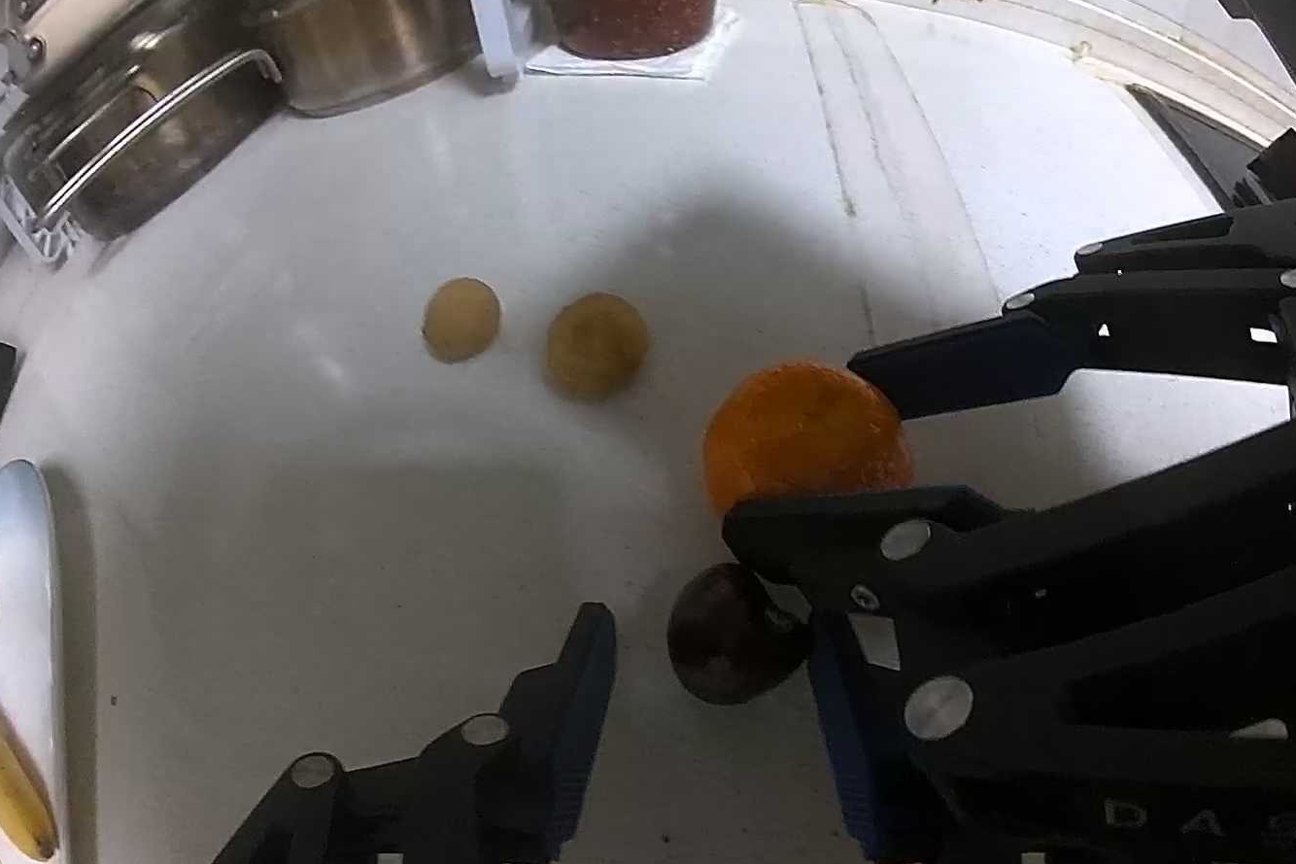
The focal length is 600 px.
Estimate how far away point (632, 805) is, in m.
0.115
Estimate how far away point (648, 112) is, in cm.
22.9
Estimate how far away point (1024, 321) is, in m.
0.103
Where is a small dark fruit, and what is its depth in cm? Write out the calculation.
Location: (733, 635)
Edges: (680, 591), (776, 688)
Apparent size = √((776 − 680)² + (688 − 591)²) = 136 px
Physical size ≈ 2.7 cm
Depth = focal length × physical size ÷ apparent size = 600 × 2.7 ÷ 136 = 11.9 cm
